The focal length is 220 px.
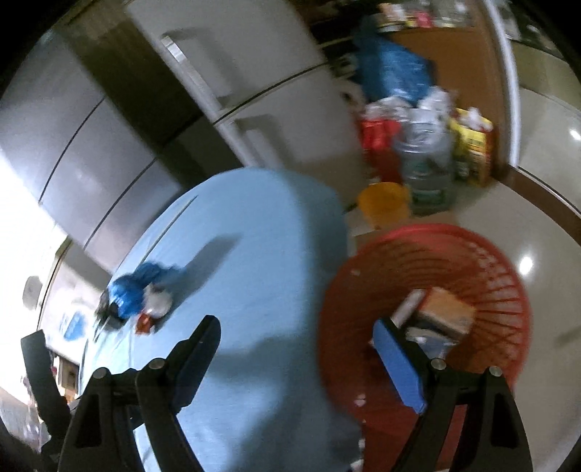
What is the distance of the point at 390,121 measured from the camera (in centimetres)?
79.4

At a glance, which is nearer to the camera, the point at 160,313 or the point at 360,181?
the point at 160,313

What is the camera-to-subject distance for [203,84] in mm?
553

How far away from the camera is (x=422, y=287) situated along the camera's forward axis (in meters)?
0.299

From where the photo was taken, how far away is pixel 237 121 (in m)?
0.690

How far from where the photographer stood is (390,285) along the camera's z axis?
12.11 inches

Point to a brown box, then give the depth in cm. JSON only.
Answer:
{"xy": [447, 309], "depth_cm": 24.4}

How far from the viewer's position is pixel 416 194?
32.43 inches

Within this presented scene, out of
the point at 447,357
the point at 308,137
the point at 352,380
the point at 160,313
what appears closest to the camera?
the point at 352,380

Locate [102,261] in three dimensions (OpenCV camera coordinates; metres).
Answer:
(-0.876, 0.028, 0.754)

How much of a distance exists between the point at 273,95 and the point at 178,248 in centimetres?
64.8

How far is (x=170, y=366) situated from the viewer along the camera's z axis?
0.069 metres

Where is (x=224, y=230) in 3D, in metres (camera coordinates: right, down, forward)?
(-0.118, -0.043, 0.373)

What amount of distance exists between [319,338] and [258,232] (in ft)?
0.576

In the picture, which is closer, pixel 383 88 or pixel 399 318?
pixel 399 318

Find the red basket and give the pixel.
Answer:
(508, 276)

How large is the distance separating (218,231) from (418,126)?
94.3cm

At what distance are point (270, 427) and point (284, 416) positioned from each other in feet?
0.054

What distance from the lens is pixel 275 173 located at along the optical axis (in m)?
0.413

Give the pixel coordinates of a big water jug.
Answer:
(429, 170)

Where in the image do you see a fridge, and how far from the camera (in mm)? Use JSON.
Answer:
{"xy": [276, 109], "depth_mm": 709}

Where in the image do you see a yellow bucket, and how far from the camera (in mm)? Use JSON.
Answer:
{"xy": [385, 203], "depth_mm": 834}
